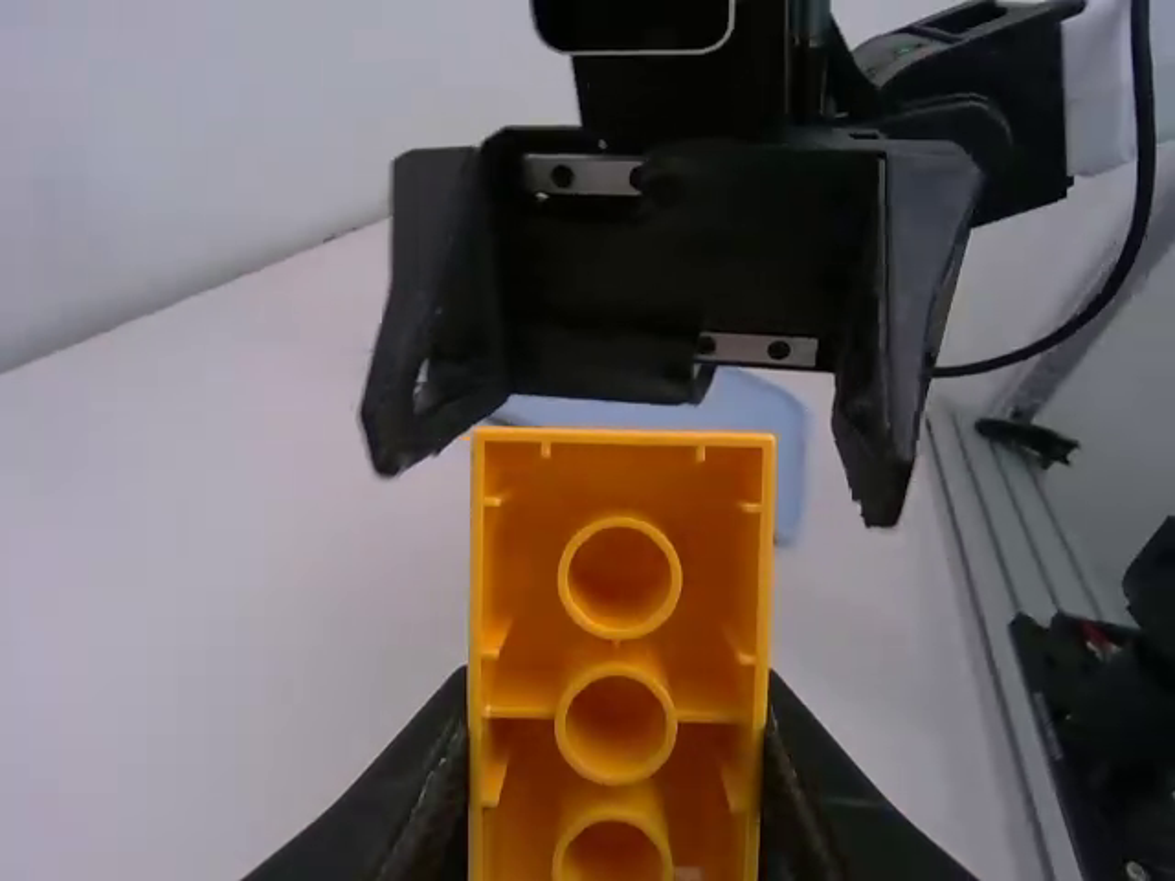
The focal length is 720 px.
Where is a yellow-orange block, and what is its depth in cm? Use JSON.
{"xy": [621, 610], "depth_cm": 7.6}
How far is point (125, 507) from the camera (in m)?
0.39
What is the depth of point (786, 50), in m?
0.15
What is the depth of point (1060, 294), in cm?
85.2
